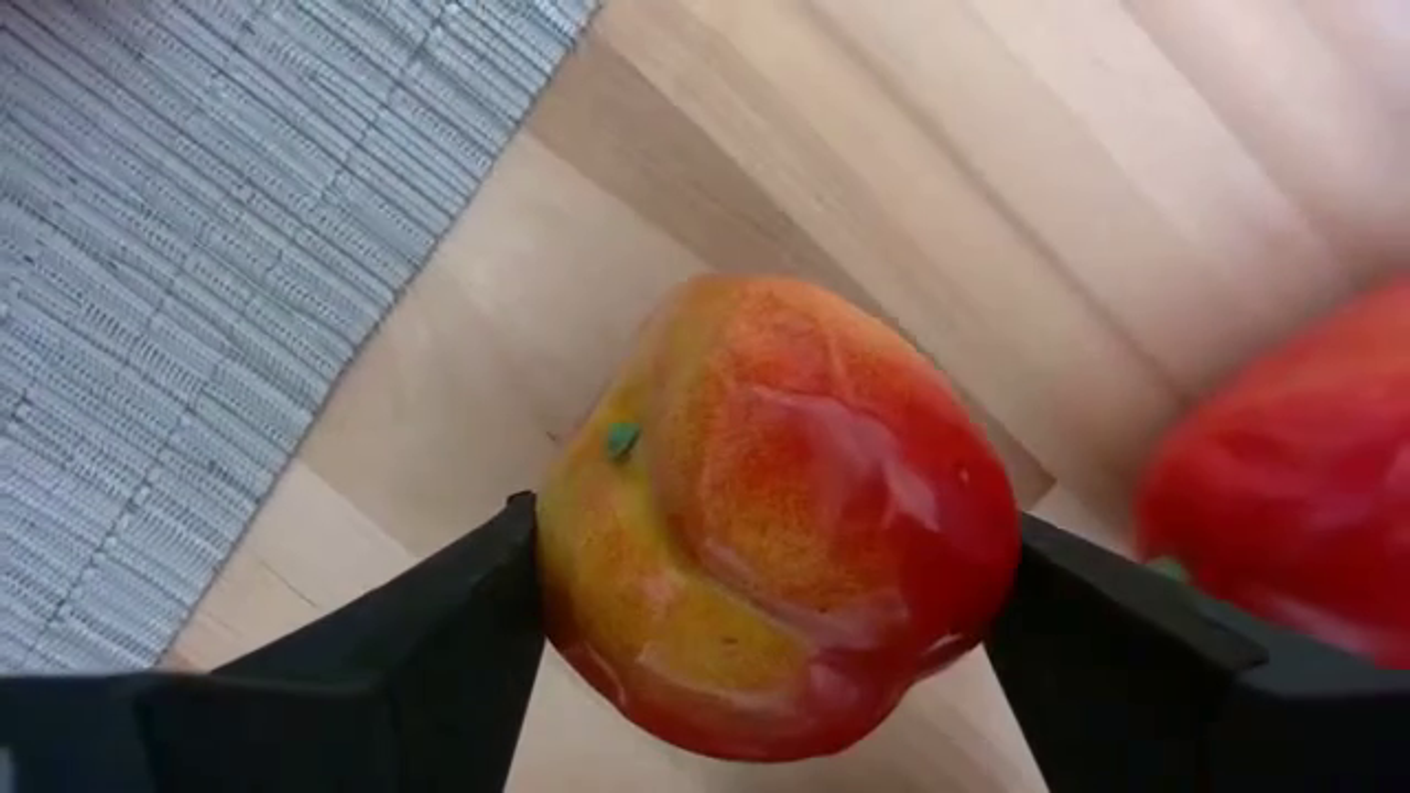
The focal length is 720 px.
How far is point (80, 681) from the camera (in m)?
0.04
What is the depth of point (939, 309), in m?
0.13
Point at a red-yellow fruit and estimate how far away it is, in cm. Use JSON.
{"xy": [772, 518], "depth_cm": 7.9}
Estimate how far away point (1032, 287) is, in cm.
13.0
